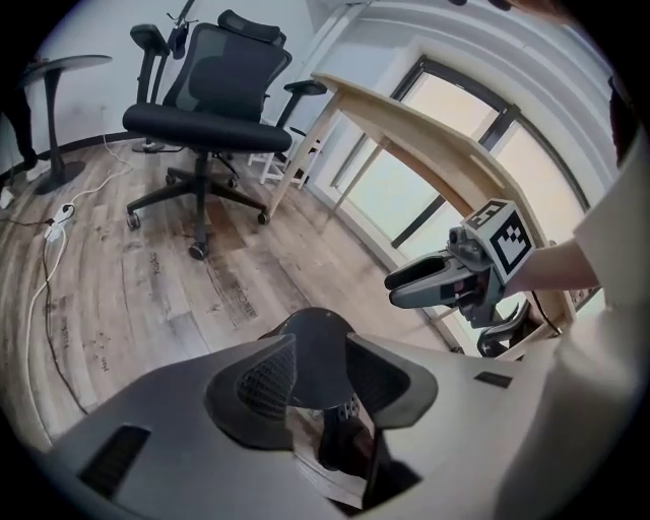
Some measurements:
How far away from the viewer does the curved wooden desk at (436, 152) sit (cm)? Roughly 36.7cm.
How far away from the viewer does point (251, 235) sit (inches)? About 27.7in from the camera.
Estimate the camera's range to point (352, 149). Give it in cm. The camera is 135.3cm from point (352, 149).
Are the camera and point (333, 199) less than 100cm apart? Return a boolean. False
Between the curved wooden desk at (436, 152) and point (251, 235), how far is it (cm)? Approximately 82.4cm.
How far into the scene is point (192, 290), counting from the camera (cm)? Roughly 41.1cm.
